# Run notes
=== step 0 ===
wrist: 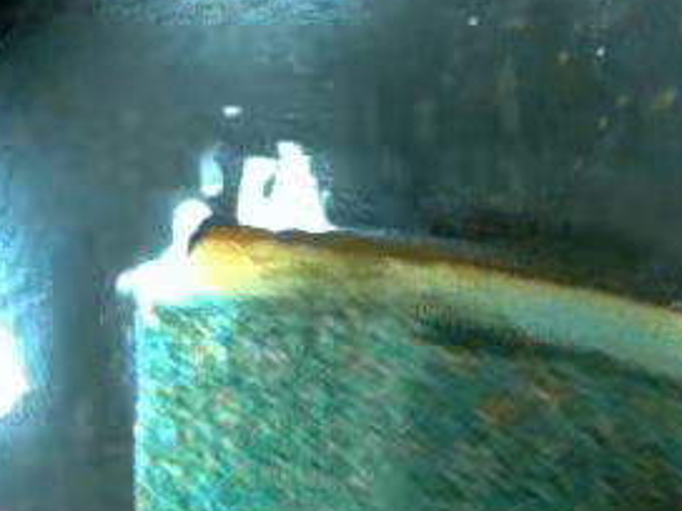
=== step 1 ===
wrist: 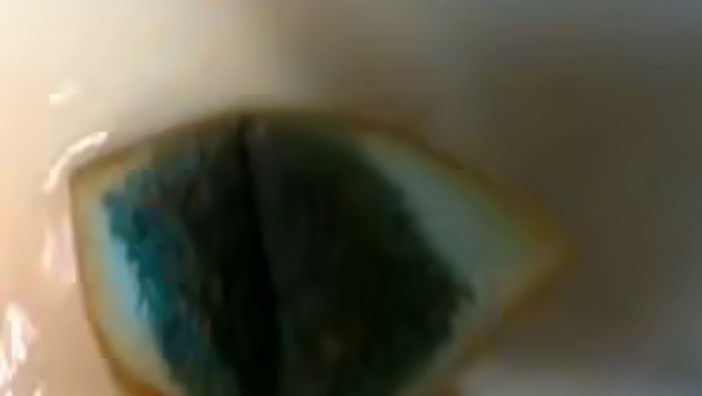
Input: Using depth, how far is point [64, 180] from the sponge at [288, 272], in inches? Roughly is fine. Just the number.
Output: 1
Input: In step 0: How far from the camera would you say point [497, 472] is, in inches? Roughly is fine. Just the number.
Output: 3
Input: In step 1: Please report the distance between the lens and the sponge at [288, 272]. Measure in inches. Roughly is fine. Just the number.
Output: 3
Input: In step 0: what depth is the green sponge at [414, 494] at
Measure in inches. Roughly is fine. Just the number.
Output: 3
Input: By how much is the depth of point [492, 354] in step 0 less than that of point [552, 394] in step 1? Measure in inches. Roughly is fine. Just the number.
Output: 2
